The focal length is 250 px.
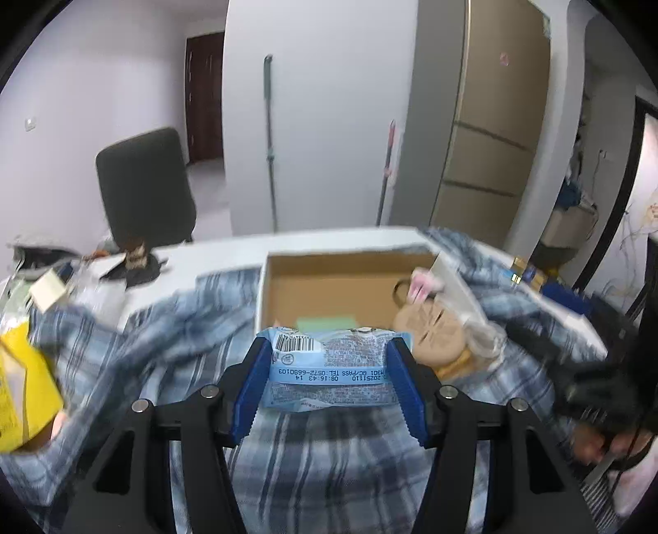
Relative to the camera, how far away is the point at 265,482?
0.146 m

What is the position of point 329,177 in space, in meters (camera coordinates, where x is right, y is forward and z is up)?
(0.003, 1.302, 0.545)

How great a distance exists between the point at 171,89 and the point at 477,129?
3572mm

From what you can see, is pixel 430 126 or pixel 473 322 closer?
pixel 473 322

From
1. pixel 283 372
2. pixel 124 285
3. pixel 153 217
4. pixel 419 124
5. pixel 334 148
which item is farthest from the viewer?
pixel 334 148

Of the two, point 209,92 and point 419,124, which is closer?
point 419,124

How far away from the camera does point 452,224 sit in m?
1.016

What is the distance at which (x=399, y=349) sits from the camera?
0.346ft

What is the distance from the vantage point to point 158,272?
0.328 metres

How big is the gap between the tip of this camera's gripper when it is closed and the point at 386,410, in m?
0.129

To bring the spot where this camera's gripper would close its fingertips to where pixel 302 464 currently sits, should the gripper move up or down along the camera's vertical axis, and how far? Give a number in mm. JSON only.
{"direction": "down", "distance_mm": 116}

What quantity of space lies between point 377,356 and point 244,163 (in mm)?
1314

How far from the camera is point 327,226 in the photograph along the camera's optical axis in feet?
4.915

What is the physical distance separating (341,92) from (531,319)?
1244mm

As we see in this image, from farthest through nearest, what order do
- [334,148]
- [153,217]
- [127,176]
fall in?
1. [334,148]
2. [153,217]
3. [127,176]

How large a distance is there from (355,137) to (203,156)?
3.154 m

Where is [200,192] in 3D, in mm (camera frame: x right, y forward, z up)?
(-1473, 2518, 970)

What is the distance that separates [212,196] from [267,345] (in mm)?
2819

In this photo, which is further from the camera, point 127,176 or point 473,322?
point 127,176

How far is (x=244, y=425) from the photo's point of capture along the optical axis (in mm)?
68

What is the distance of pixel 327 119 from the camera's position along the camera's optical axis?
43.08 inches

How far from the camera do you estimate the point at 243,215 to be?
4.486 ft

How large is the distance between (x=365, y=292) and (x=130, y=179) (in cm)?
90.1

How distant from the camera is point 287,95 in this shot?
0.984 m

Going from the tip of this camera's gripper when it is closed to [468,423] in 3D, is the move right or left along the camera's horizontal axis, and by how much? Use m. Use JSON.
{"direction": "right", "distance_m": 0.041}

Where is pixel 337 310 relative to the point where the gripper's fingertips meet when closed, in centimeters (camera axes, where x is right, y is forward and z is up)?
(0.9, 16.2, -0.4)

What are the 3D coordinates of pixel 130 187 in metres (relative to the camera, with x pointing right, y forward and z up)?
(-0.717, 0.662, 0.327)
